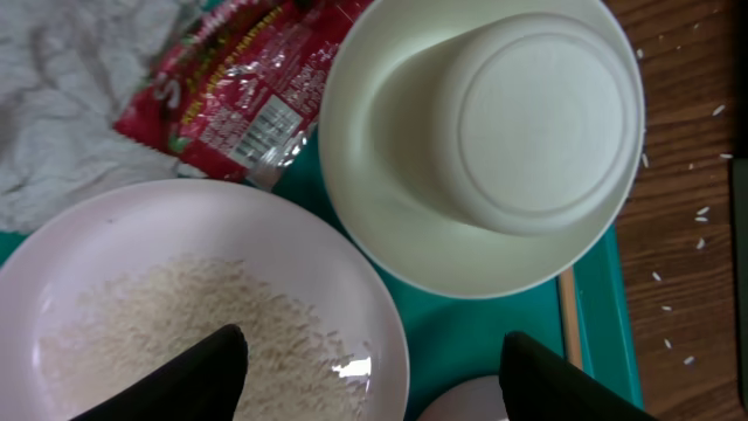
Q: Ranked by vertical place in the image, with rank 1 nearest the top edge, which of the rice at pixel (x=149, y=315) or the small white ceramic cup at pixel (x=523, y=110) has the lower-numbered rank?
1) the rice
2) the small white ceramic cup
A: 2) the small white ceramic cup
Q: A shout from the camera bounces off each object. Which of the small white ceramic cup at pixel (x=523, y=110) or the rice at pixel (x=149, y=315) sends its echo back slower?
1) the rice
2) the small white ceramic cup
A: 1) the rice
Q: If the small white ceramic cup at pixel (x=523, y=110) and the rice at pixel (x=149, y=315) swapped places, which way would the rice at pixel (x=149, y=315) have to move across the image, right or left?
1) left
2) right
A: 2) right
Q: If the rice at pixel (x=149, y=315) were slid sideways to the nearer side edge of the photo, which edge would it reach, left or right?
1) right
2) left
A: 2) left
